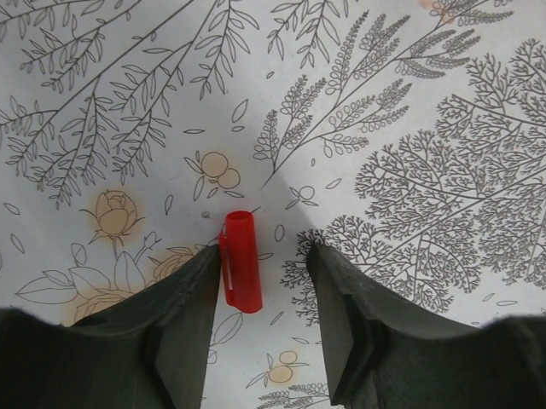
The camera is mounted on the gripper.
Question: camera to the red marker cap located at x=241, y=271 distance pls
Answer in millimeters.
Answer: 147 mm

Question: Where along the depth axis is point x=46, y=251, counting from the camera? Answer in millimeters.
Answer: 149 mm

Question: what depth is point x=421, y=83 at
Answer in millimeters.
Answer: 129 mm

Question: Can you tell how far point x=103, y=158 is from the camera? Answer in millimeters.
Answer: 136 mm

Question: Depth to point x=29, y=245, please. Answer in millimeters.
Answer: 148 mm

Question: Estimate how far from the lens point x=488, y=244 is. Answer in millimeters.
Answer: 152 mm

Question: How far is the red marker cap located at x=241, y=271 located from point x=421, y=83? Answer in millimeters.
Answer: 97 mm

